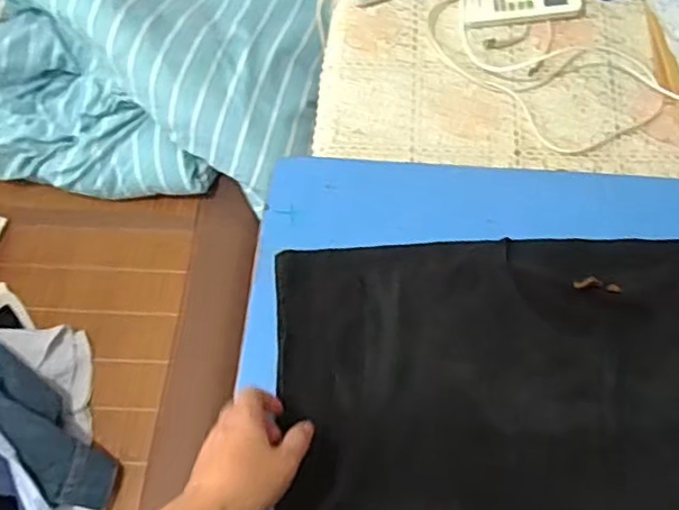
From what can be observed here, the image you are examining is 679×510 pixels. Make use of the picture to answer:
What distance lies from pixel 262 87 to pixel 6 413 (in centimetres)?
52.1

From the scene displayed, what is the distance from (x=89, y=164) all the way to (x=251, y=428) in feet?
2.181

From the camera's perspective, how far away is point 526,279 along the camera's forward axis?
0.597m

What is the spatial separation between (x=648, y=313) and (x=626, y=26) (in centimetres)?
34.6

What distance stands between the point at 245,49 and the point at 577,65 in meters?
0.472

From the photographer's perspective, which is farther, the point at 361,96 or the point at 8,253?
the point at 8,253

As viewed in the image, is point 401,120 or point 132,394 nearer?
point 401,120

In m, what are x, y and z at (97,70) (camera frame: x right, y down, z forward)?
(-0.355, -0.277, 1.052)

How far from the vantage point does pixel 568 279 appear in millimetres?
596

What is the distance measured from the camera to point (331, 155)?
0.703 meters

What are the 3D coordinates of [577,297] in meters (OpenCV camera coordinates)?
(0.213, 0.037, 0.590)

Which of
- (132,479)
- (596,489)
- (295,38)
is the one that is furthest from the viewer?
(295,38)

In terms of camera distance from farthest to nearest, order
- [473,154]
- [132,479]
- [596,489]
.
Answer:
[132,479] > [473,154] > [596,489]

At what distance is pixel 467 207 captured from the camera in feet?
2.118

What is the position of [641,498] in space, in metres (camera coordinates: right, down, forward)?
(0.243, 0.194, 0.531)

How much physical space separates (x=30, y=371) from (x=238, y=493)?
22.26 inches

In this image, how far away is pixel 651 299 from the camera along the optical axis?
594 millimetres

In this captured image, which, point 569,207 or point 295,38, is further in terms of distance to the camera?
point 295,38

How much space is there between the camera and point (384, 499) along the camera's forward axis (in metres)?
0.544

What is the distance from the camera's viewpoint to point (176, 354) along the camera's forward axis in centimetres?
97.4

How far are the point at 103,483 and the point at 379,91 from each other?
59.1 centimetres

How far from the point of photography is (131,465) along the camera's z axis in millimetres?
918

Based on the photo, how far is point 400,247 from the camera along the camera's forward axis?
0.614 metres
